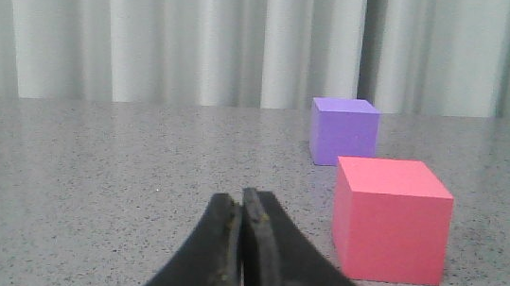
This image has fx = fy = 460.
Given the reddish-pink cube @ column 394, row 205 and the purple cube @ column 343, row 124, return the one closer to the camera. The reddish-pink cube.
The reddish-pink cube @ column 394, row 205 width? 0.075 m.
